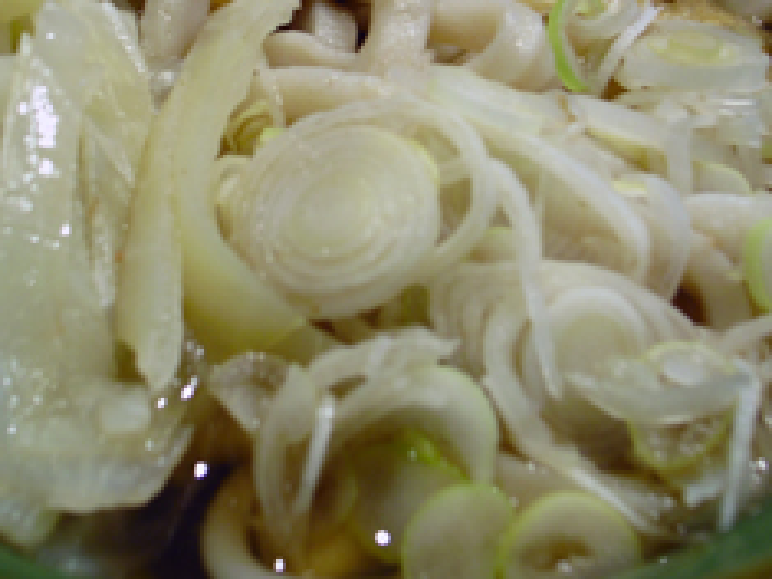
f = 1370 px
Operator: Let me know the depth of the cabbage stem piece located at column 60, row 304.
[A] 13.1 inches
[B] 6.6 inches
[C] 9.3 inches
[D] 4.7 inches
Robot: [B] 6.6 inches
